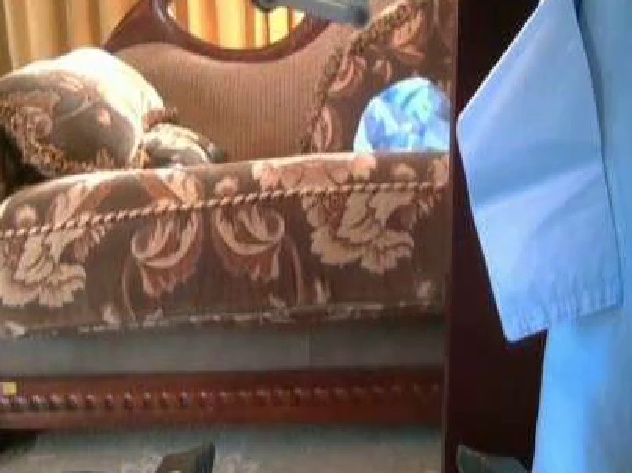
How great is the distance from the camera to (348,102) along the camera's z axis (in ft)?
4.957

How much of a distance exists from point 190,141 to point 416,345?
88.8 cm

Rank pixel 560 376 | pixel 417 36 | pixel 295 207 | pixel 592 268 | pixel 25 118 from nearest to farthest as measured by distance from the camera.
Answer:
pixel 592 268 → pixel 560 376 → pixel 295 207 → pixel 25 118 → pixel 417 36

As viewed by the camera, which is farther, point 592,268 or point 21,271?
point 21,271

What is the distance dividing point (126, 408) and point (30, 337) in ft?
0.693

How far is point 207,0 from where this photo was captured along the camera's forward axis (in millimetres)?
2513

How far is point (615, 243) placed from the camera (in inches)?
9.20

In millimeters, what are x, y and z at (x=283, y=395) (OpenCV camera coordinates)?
(-67, 245, 1026)

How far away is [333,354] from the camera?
1.027 metres

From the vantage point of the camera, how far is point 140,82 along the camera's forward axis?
1.605 metres

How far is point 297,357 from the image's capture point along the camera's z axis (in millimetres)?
1029

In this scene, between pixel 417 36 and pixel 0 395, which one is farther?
pixel 417 36

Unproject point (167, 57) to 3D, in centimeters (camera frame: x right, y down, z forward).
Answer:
(-52.2, -46.9, 181.7)

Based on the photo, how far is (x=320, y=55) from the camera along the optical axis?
1830 millimetres

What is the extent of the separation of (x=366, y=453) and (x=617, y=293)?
91.2 centimetres

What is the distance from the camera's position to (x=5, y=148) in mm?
1086

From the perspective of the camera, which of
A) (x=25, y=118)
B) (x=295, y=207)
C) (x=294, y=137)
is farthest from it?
(x=294, y=137)

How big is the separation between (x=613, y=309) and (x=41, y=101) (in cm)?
114.1

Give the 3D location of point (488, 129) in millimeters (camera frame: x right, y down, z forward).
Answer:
(87, -40, 262)

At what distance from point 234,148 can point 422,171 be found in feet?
3.077

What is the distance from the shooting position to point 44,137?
3.478 feet

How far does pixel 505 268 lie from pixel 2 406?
1113mm

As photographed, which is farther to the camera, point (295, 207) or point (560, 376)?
point (295, 207)
